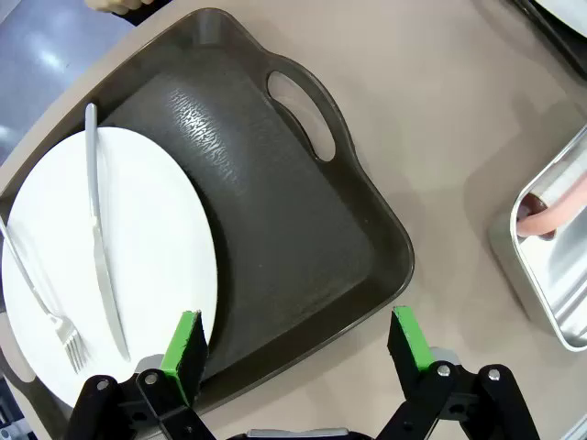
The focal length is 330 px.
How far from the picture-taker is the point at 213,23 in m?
0.26

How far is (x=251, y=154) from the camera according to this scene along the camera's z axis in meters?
0.25

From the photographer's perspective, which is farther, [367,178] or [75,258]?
[75,258]

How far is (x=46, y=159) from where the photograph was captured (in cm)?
25.7

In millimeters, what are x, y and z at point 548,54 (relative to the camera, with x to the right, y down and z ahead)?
(253, -169, 226)

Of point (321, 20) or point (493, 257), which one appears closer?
point (493, 257)

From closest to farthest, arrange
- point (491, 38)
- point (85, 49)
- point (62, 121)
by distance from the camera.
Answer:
point (491, 38) → point (62, 121) → point (85, 49)

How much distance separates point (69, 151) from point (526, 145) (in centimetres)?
40.2

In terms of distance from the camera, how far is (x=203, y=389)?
0.23m

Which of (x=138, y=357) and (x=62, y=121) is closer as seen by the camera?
(x=138, y=357)

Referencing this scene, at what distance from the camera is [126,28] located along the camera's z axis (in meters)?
1.31

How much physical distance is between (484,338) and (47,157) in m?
0.41

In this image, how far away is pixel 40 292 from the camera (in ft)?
0.83

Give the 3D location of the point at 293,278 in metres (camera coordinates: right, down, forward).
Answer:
(0.001, 0.038, 0.236)

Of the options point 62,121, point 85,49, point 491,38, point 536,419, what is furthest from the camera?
point 85,49

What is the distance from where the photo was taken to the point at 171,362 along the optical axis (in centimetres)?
10.0

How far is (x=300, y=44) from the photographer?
0.26 metres

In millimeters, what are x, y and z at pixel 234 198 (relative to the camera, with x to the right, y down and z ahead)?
(-44, -20, 247)

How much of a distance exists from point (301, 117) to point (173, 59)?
0.447ft

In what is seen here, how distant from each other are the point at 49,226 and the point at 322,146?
0.26m

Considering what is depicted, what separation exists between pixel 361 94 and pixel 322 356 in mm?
200

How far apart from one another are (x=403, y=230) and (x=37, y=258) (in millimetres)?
328

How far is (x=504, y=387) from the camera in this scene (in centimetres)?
7.7
